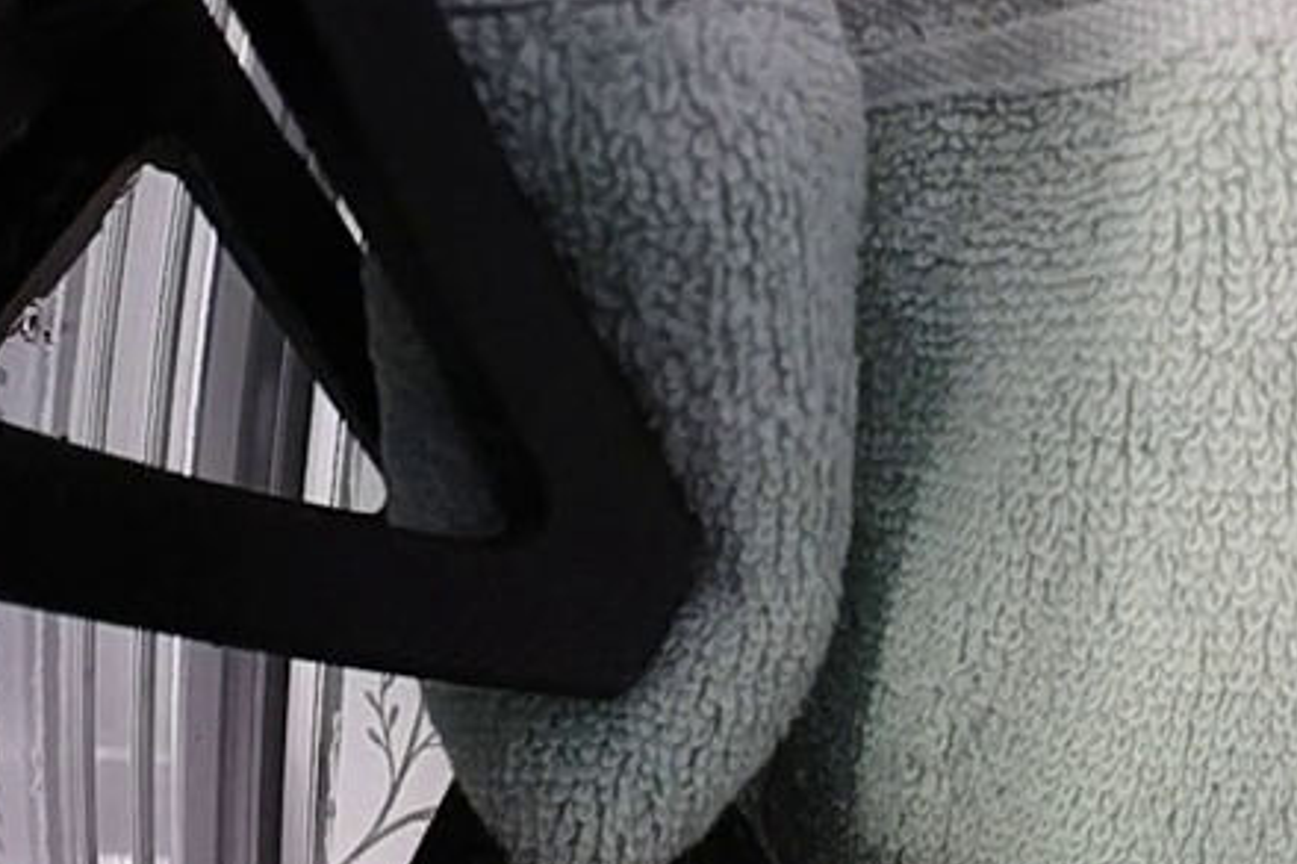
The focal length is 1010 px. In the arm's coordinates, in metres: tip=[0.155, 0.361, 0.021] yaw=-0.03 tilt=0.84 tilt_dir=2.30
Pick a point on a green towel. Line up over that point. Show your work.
Green towel: pixel (1139, 222)
Spot straight below the gripper: (659, 767)
Offset right in the image ≈ 0.052 m
Offset up in the image ≈ 0.055 m
Image right, in the arm's axes = (cos(yaw), sin(yaw)) = (cos(-0.03), sin(-0.03)) = (1.000, -0.030)
Image up, in the arm's axes = (-sin(yaw), cos(yaw)) = (0.030, 1.000)
Move = offset right × image right + offset up × image up = 0.052 × (1.000, -0.030) + 0.055 × (0.030, 1.000) = (0.054, 0.053) m
New position = tip + move = (0.155, 0.361) + (0.054, 0.053) = (0.209, 0.414) m
Distance to move = √(0.054² + 0.053²) = 0.076 m
Lined up before the move (within 0.02 m)? 0.076 ≥ 0.02, so no
